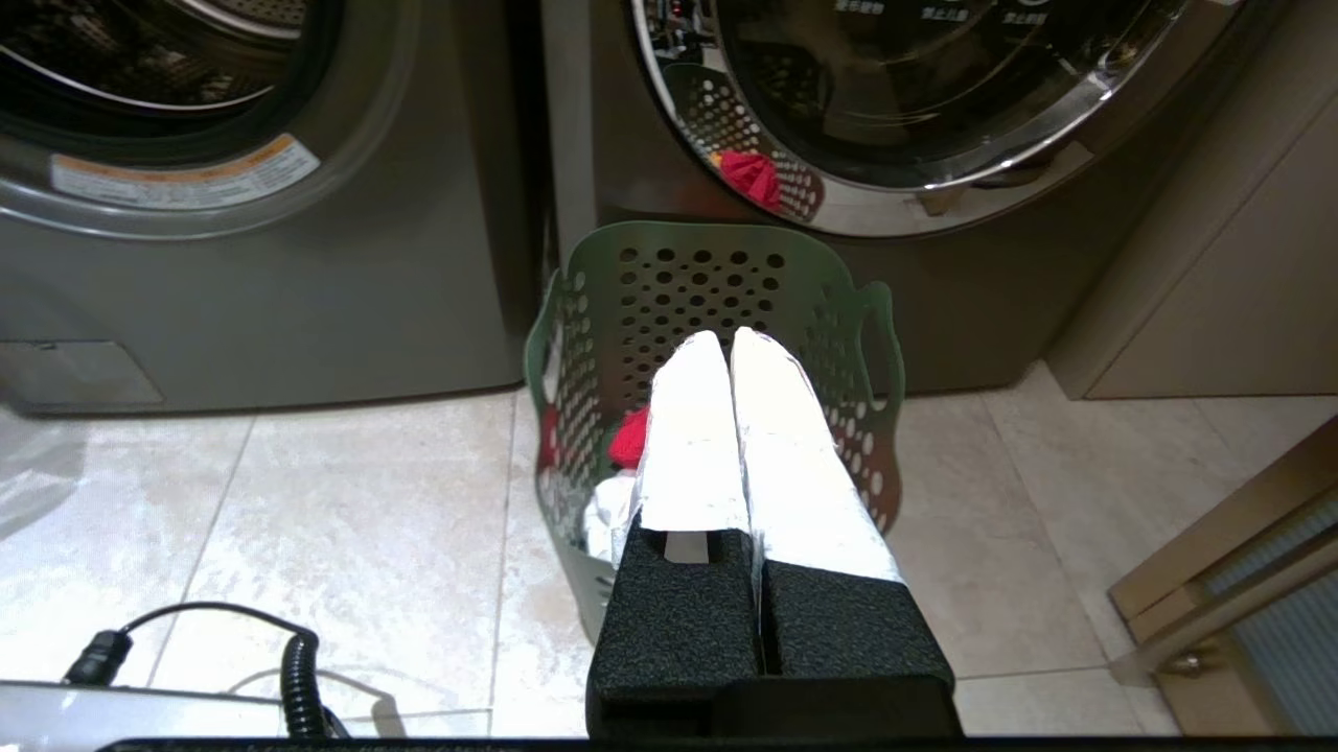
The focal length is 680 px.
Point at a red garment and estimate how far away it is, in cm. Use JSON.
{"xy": [745, 168], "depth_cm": 65.1}
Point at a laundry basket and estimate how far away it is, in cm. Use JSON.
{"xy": [662, 280], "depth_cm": 74.0}
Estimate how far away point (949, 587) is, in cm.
78.5
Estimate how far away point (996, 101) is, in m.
0.659
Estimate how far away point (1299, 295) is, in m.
0.851
